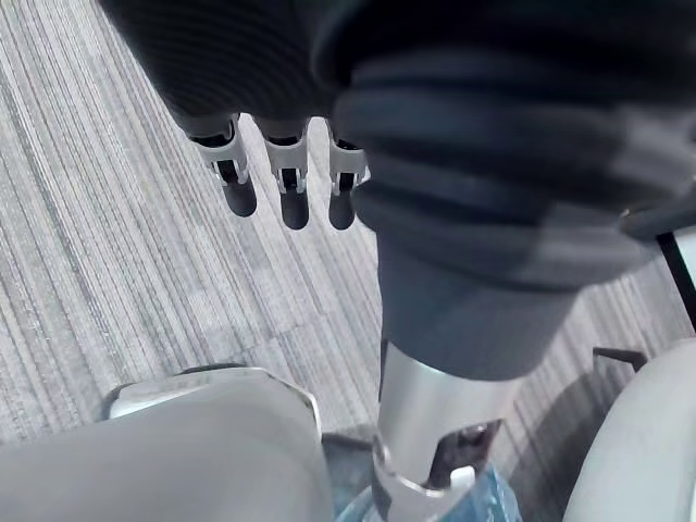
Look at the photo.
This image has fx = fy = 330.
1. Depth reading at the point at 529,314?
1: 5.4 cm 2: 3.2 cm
1
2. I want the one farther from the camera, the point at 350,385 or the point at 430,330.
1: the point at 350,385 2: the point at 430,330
1
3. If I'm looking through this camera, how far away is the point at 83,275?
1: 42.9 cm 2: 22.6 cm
1
